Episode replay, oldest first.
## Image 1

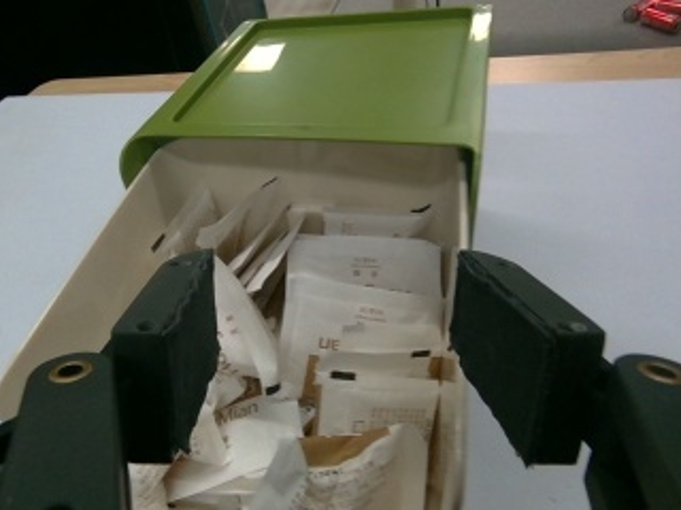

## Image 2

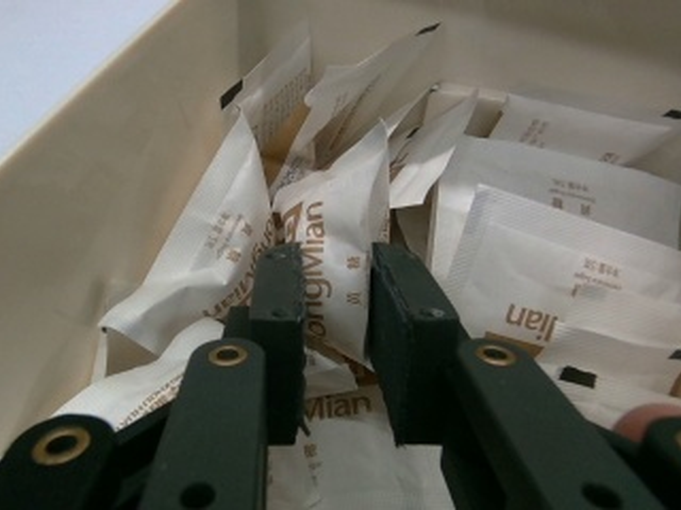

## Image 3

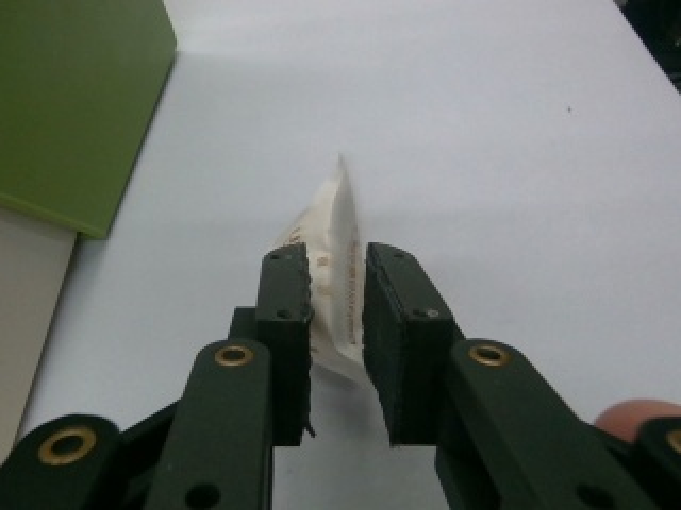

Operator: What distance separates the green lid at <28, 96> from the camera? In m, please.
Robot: Around 0.120 m
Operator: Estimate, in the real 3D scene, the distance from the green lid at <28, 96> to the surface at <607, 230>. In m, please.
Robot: Around 0.176 m
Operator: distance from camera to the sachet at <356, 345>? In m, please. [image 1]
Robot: Around 0.169 m
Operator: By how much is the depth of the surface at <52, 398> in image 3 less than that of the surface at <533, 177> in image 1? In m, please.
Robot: 0.206 m
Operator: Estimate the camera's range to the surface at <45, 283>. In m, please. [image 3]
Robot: Around 0.135 m
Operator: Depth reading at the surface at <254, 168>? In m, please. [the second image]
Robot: Around 0.116 m
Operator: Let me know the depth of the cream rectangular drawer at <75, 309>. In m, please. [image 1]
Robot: Around 0.156 m
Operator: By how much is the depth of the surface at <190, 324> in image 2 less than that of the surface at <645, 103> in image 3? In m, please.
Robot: 0.082 m
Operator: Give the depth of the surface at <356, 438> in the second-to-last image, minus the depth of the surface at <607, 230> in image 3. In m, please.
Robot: -0.049 m
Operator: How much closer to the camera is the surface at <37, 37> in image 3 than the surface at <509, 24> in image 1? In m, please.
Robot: 1.833 m
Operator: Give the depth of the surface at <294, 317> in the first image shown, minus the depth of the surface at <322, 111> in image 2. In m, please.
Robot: 0.068 m
